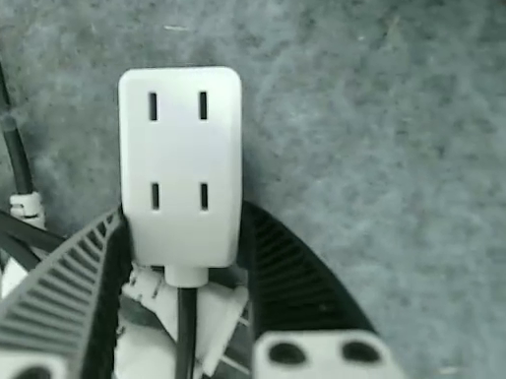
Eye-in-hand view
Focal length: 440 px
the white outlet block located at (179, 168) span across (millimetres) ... 30
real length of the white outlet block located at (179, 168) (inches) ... 1.9
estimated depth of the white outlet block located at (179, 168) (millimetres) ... 107
